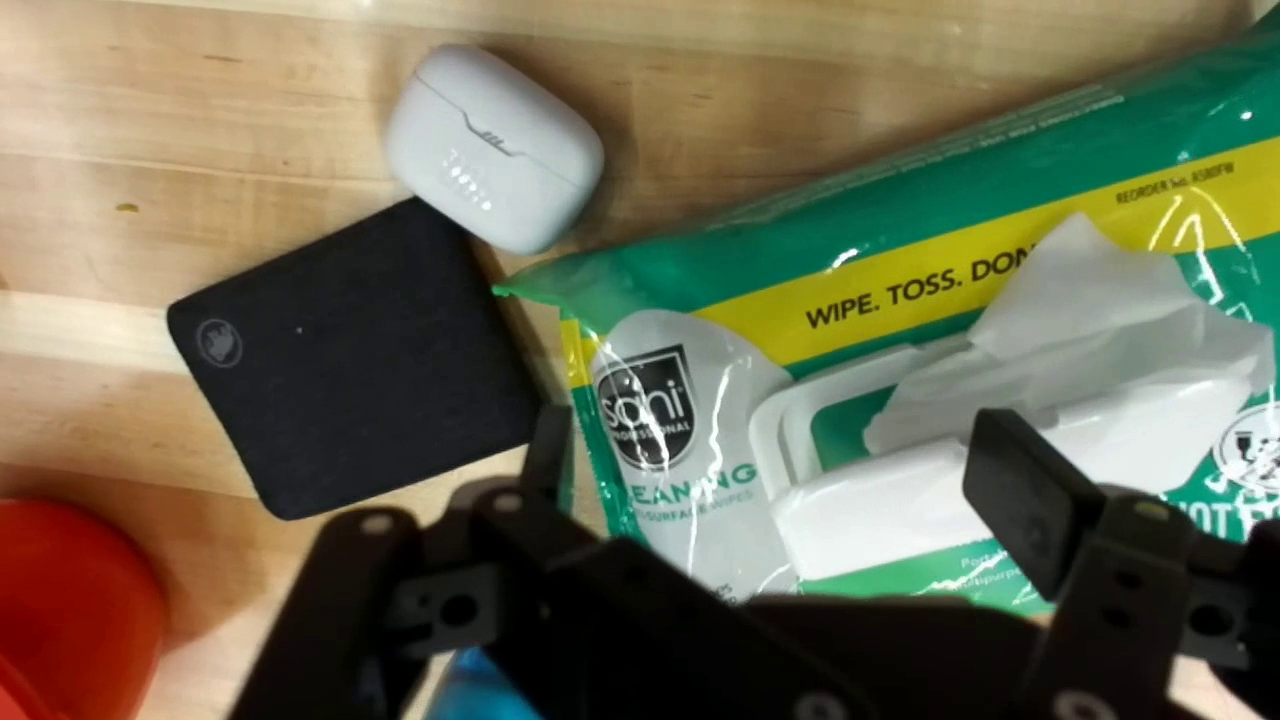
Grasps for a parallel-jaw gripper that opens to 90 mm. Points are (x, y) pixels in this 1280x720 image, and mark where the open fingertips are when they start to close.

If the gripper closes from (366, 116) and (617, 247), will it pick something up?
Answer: Yes

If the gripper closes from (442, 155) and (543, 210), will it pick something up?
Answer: No

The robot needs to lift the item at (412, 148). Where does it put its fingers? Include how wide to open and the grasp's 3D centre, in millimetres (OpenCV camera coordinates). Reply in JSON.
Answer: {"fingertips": [[457, 238], [563, 52]], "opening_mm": 69, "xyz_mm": [-43, -67, 233]}

